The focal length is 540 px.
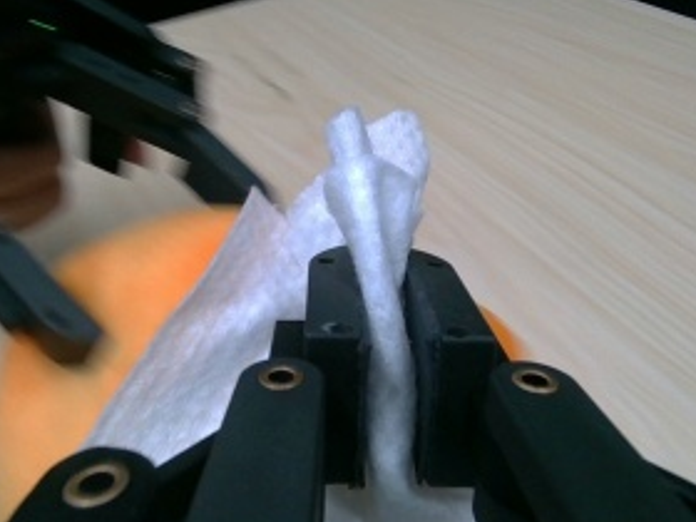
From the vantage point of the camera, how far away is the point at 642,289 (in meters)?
0.25

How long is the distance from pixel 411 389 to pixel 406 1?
0.50 m

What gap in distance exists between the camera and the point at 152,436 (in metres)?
0.09

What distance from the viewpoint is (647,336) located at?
228mm

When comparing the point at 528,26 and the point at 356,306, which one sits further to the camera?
the point at 528,26

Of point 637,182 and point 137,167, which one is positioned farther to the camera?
point 137,167

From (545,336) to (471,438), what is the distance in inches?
6.54

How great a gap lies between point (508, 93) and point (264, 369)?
35.2 cm

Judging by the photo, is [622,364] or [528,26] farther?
[528,26]

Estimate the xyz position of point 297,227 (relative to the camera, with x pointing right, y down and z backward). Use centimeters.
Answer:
(-1.2, -0.8, -12.5)

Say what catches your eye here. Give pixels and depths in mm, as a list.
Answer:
- folded white wipe (374, 202): 105 mm

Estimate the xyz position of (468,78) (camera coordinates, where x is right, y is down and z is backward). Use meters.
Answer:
(0.086, -0.132, -0.392)

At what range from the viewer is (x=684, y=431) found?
0.650 feet

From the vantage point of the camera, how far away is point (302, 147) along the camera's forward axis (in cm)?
33.5

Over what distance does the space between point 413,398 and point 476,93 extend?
0.33m

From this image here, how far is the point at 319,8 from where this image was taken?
1.639ft

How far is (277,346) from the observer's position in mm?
82

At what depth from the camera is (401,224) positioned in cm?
10.7
